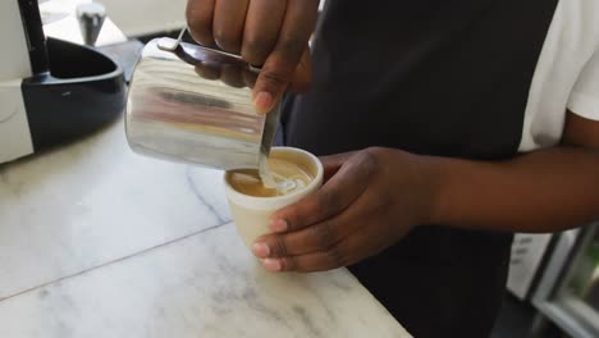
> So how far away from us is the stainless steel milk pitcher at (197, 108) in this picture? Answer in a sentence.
The depth of the stainless steel milk pitcher at (197, 108) is 66 cm.
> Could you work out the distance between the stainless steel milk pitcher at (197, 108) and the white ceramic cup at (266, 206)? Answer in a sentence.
The distance from the stainless steel milk pitcher at (197, 108) to the white ceramic cup at (266, 206) is 9 cm.
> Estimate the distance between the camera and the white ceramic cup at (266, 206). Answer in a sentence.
From where the picture was taken, the white ceramic cup at (266, 206) is about 69 cm away.
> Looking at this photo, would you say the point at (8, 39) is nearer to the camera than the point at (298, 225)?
no
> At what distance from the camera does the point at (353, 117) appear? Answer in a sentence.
Seen from the camera, the point at (353, 117) lies at a depth of 87 cm.
